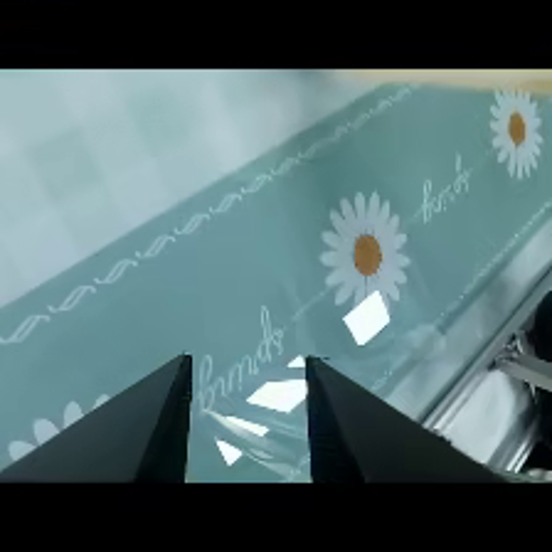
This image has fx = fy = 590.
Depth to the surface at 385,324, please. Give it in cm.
55.0
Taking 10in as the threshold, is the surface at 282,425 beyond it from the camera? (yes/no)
Yes.
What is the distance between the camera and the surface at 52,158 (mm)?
363
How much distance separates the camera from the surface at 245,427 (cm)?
45.0
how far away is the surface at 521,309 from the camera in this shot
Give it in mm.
694
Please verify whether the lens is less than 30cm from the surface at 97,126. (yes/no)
No.
